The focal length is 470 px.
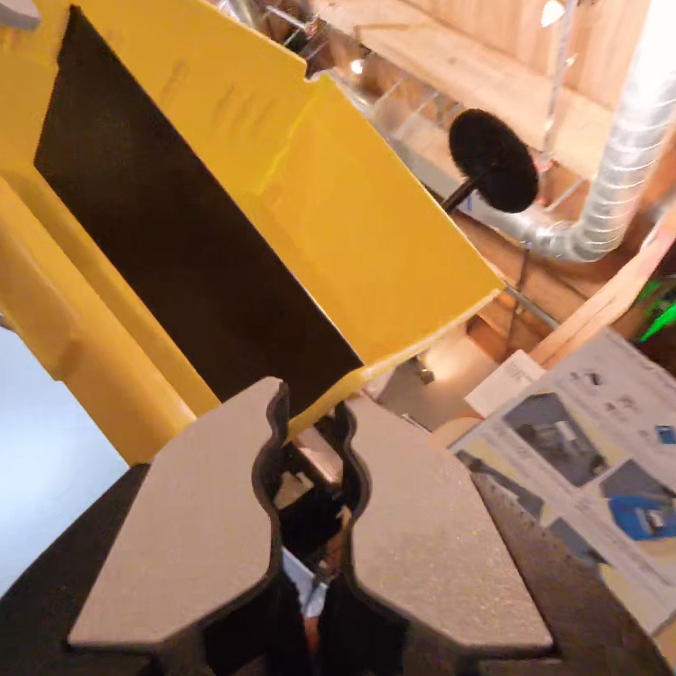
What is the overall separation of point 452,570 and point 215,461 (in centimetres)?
5.0

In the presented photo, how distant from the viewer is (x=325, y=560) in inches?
103.36

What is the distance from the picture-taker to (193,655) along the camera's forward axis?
0.055 metres

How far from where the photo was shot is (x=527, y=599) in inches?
2.59

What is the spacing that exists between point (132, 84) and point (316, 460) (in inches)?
69.93

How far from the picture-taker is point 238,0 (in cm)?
486.9

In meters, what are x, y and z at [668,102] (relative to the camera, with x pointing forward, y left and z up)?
(2.157, -1.296, 0.879)

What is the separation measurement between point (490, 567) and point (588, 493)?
0.566 meters

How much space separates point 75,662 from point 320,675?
32.8 centimetres

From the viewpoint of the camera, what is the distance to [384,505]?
0.082m

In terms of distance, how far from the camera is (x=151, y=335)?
0.219m

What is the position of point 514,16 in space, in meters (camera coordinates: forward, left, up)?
(3.591, -1.126, 2.001)

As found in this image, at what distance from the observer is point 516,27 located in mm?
3630

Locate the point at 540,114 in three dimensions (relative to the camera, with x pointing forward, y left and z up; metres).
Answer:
(3.538, -1.315, 1.396)

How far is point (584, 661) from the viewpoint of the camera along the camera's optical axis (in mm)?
57

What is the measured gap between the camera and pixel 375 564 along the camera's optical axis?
0.070 metres
